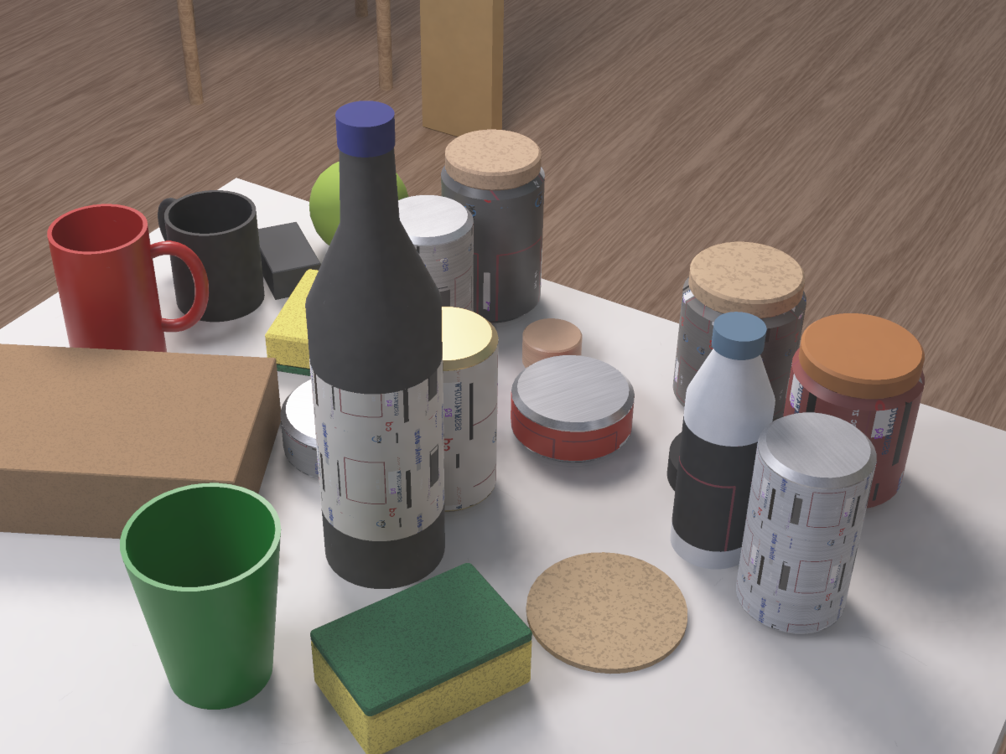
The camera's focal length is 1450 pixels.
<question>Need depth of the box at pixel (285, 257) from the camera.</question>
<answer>The box at pixel (285, 257) sits about 1145 millimeters away.</answer>
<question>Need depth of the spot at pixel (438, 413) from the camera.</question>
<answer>The spot at pixel (438, 413) sits about 839 millimeters away.</answer>
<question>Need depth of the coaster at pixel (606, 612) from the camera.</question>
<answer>The coaster at pixel (606, 612) sits about 869 millimeters away.</answer>
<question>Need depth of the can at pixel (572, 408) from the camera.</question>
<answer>The can at pixel (572, 408) sits about 979 millimeters away.</answer>
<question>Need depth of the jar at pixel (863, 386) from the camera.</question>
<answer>The jar at pixel (863, 386) sits about 889 millimeters away.</answer>
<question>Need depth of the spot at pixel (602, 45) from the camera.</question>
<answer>The spot at pixel (602, 45) sits about 3129 millimeters away.</answer>
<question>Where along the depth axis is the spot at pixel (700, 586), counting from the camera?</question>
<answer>It's roughly 894 millimeters from the lens.</answer>
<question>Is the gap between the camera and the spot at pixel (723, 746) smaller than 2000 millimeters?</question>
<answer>yep</answer>
